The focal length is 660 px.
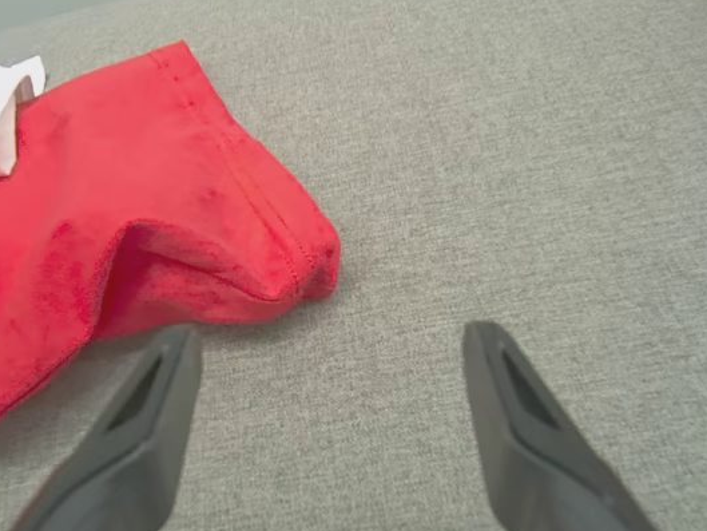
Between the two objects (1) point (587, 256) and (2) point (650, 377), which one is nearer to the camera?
(2) point (650, 377)

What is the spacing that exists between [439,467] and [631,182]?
113 mm

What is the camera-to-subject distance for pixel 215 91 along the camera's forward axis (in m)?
0.272

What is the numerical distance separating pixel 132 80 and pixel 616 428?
0.741 feet

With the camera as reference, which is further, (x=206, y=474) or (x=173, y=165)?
(x=173, y=165)

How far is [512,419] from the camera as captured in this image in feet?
0.284

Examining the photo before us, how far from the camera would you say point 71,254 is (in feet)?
0.585

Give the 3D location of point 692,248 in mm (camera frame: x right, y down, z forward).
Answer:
(97, -5, 195)

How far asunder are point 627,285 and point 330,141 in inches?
4.63

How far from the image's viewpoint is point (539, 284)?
7.66 inches

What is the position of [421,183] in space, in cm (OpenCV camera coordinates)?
(2.3, -2.7, 22.8)

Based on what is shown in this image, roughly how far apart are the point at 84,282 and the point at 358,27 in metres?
0.194

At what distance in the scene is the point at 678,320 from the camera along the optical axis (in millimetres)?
181

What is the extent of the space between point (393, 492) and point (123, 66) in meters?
0.220

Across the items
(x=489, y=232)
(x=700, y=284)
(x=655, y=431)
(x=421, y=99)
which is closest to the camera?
(x=655, y=431)

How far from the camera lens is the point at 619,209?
208mm

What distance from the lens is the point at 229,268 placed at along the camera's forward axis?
0.595ft

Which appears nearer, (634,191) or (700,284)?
(700,284)

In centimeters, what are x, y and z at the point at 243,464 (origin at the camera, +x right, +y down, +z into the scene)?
(-2.9, 5.3, 17.2)

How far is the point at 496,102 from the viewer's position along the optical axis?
0.829 feet

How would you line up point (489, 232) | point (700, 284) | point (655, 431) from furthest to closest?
1. point (489, 232)
2. point (700, 284)
3. point (655, 431)

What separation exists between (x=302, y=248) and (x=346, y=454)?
0.058 meters

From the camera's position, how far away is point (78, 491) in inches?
2.89
